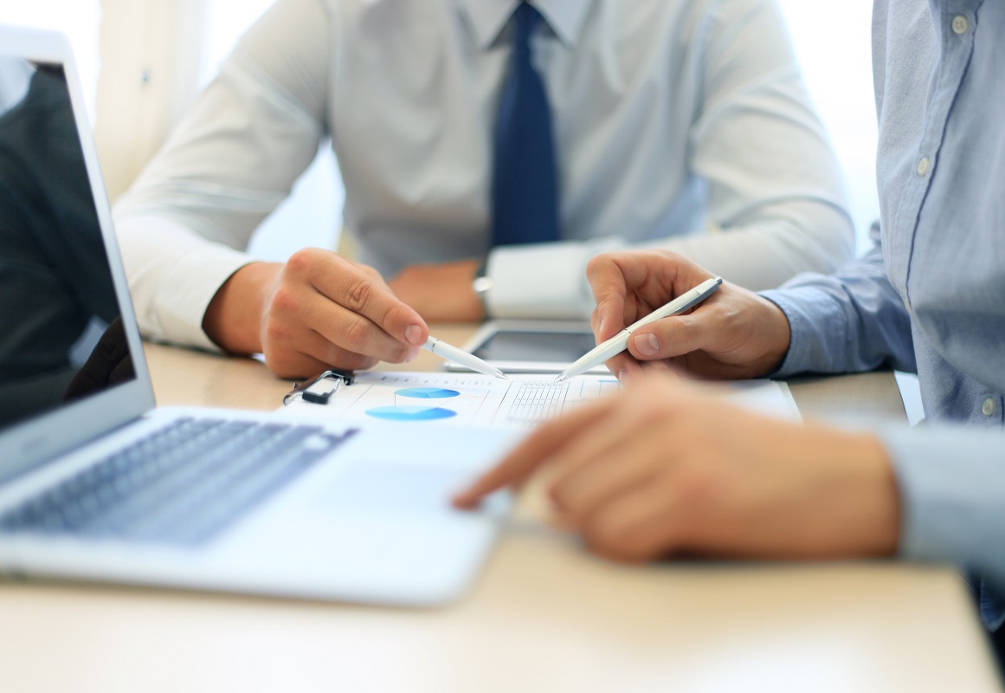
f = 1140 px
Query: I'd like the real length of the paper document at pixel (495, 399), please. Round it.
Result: Probably 29 centimetres.
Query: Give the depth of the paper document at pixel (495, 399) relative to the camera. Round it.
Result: Somewhere near 65 centimetres.
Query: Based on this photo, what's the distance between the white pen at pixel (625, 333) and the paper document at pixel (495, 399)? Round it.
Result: That's roughly 9 centimetres.
